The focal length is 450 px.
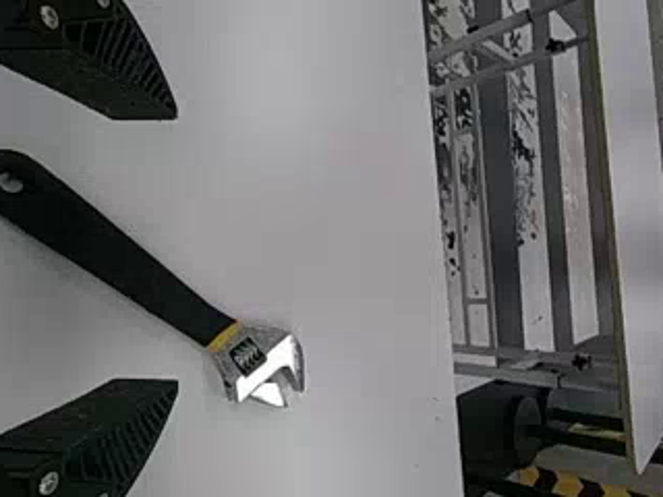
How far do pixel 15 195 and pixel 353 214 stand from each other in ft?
0.689

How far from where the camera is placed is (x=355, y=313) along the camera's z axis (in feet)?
1.082

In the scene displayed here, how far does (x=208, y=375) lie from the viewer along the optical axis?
24.7 centimetres

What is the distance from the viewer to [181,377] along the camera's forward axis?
0.236 metres

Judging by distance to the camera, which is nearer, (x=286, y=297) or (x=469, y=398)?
(x=286, y=297)

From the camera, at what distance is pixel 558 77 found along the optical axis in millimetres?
2934

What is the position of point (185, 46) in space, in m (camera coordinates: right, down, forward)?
(-0.081, -0.113, 0.251)

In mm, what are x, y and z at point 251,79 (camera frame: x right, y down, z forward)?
(-50, -106, 282)

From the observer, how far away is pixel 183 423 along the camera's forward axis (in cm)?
23.5

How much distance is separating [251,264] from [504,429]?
7.089 feet

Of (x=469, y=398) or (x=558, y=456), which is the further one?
(x=558, y=456)

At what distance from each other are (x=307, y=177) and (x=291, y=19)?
0.358 feet

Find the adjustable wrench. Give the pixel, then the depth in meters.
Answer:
[110, 249], 0.207 meters

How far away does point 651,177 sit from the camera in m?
1.133

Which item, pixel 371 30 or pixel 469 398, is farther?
pixel 469 398

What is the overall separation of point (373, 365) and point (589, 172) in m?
3.527

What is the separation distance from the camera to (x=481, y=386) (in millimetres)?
1961

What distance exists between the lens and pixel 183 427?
235 mm
